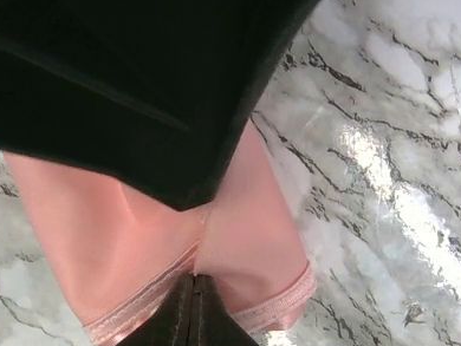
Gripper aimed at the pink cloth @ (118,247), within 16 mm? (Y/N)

N

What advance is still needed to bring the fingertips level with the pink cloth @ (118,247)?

About 16 mm, forward only.

